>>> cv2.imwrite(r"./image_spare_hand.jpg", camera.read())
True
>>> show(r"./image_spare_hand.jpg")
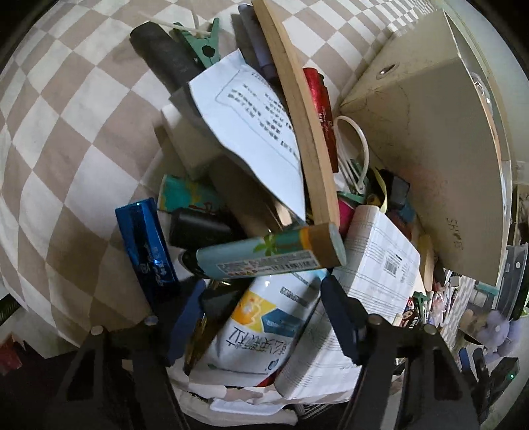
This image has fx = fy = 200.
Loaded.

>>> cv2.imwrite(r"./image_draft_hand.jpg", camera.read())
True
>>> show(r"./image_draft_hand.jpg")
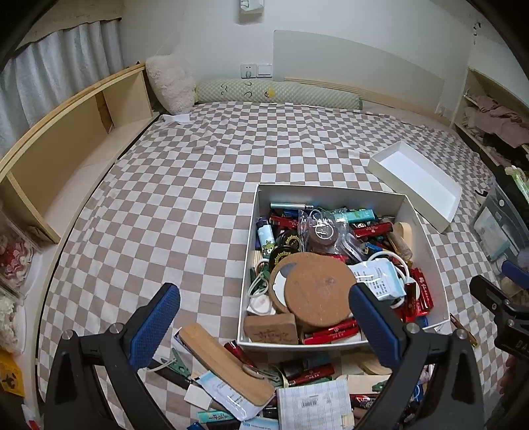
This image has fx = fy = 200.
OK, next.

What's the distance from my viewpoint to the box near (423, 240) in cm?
Approx. 28.0 centimeters

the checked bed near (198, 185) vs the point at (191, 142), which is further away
The point at (191, 142)

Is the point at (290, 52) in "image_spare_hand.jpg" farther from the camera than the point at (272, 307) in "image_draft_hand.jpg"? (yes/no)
No

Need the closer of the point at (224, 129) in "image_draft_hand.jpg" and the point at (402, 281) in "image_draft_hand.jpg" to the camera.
The point at (402, 281) in "image_draft_hand.jpg"

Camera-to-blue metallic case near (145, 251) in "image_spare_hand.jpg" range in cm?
Approx. 9.3 centimeters

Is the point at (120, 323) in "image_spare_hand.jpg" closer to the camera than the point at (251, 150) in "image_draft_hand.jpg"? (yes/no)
Yes

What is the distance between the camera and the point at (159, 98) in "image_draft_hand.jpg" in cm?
Approx. 70.7 centimeters

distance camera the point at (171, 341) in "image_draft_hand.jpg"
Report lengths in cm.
Approx. 27.1 centimeters

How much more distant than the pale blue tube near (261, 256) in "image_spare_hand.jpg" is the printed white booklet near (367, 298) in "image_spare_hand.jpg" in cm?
Approx. 4.3 centimeters

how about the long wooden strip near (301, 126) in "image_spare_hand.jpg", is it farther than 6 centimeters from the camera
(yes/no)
Yes

